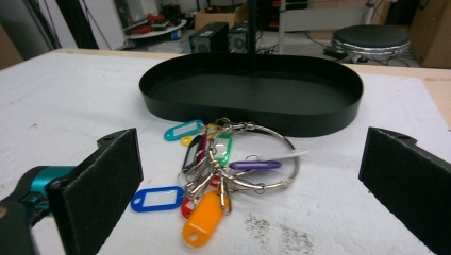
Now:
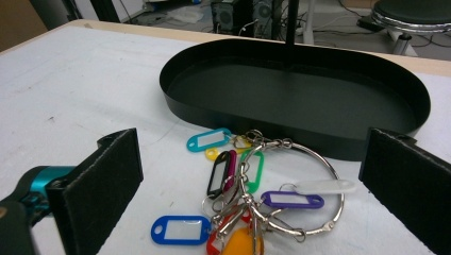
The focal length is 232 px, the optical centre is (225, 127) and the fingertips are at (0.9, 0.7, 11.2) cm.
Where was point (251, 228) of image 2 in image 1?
[219, 189]
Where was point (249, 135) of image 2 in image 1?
[219, 123]
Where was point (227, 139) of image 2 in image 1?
[199, 127]
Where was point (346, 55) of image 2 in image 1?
[301, 61]
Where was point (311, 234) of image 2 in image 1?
[270, 187]
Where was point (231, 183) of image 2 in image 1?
[202, 157]
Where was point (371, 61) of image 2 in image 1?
[322, 63]
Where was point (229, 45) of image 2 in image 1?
[201, 58]
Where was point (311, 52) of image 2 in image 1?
[271, 60]
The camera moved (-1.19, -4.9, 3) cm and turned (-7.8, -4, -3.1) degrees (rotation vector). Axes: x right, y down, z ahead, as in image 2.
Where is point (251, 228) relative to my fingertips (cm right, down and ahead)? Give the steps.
In image 1: (219, 189)
Lens distortion: small
Without the rotation = (219, 189) rotated by (7.8, 4, 3.1) degrees = (233, 156)
Disparity in y = 156 - 228 = -72 px
Pixels from centre = 156 - 127 = 29 px
Depth = (focal length × move down - pixels from centre × move ahead) / disparity = (232 × (-4.9) - 29 × 3) / (-72) = (-1136.8 - 87) / (-72) = -1223.8 / (-72) = 17.0 cm
Right of the camera ≈ 2.0 cm
Down from the camera ≈ 7.6 cm
From the fingertips = (right, down, depth) - fingertips = (2.0, 7.6, 17.0) - (0.9, 0.7, 11.2) = (1.1, 6.9, 5.8) cm
Between the fingers? no
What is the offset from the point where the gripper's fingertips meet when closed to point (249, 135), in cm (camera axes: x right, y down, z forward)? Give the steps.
In image 1: (219, 123)
Lens distortion: small
Without the rotation = (219, 123) rotated by (7.8, 4, 3.1) degrees = (236, 91)
Disparity in y = 91 - 135 = -44 px
Pixels from centre = 91 - 127 = -36 px
Depth = (focal length × move down - pixels from centre × move ahead) / disparity = (232 × (-4.9) - (-36) × 3) / (-44) = (-1136.8 - (-108)) / (-44) = -1028.8 / (-44) = 23.4 cm
Right of the camera = (x - centre x) × depth / focal length = (249 - 225) × 23.4 / 232 = 2.4 cm
Down from the camera = (y - centre y) × depth / focal length = (135 - 127) × 23.4 / 232 = 0.8 cm
From the fingertips = (right, down, depth) - fingertips = (2.4, 0.8, 23.4) - (0.9, 0.7, 11.2) = (1.5, 0.1, 12.2) cm
Between the fingers? no
